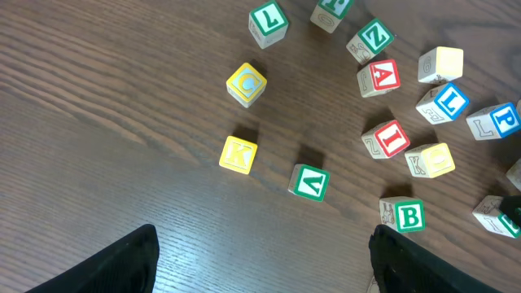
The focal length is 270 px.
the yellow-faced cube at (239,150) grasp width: 3 cm
